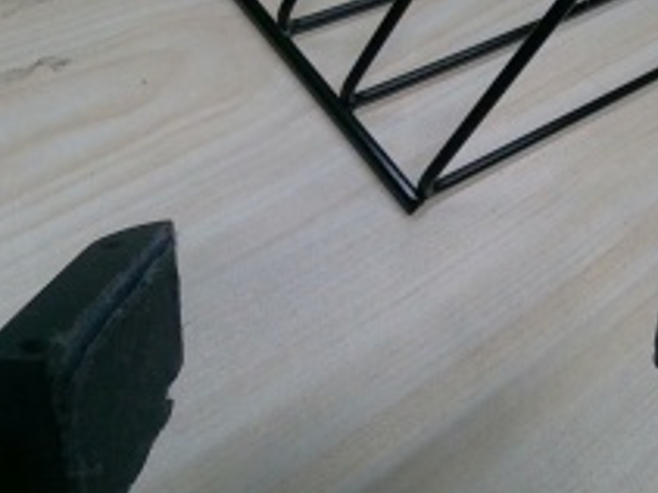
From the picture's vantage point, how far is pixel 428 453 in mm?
135

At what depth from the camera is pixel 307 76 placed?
0.18m

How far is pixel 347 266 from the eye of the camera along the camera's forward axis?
0.506 ft

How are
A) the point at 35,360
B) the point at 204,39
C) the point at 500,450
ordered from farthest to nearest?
the point at 204,39 → the point at 500,450 → the point at 35,360

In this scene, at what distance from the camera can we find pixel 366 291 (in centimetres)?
15.2

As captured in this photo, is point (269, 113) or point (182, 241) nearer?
point (182, 241)

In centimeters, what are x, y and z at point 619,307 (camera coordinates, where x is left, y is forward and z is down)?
(-6.9, 15.7, 1.4)

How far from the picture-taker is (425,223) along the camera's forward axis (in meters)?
0.16

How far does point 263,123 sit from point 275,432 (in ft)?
0.26

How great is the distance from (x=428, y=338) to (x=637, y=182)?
0.08m

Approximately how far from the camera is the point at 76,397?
6.8 cm

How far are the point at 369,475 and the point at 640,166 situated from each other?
11.3 centimetres

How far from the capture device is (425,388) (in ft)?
0.46

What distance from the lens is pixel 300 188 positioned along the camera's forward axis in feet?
0.54

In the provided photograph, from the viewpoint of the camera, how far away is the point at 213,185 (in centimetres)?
16.1

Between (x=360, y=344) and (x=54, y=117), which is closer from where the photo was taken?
(x=360, y=344)

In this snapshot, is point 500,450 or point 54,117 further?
point 54,117

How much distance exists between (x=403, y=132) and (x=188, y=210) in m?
0.06

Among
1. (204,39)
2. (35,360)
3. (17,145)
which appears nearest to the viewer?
(35,360)

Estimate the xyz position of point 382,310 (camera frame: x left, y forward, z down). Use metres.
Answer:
(-0.012, 0.150, 0.014)

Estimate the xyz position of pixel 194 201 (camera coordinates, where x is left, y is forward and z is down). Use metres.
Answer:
(0.031, 0.158, -0.011)

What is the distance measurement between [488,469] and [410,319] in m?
0.04

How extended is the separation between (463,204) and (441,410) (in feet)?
0.17
